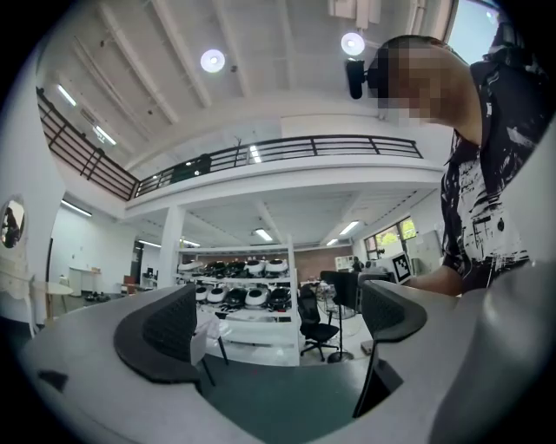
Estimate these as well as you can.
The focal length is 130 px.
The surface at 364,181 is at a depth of 5.8ft.
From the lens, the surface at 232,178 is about 6.6ft away.
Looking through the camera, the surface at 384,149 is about 7.1ft away.
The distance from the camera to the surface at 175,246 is 6.5ft.
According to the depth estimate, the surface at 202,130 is 10.2ft from the camera.
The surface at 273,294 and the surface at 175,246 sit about 6.2ft from each other.
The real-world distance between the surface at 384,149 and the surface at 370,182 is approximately 4.2ft.
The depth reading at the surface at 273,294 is 5.6ft.
